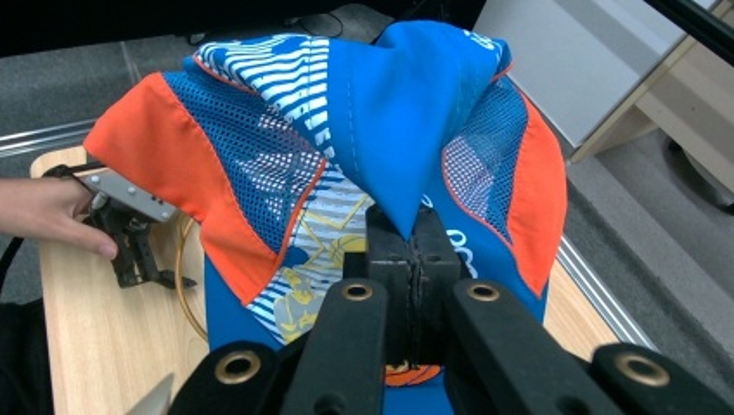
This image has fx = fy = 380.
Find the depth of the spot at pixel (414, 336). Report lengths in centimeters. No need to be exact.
Roughly 8 centimeters.

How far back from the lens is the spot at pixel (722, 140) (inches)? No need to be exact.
Roughly 43 inches.

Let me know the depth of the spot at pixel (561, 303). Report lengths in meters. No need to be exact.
Roughly 0.50 meters.

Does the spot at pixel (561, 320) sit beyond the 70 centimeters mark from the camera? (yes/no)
No.

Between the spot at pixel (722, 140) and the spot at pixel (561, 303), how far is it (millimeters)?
Roughly 1029 millimeters.

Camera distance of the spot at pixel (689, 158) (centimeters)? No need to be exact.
Roughly 158 centimeters.

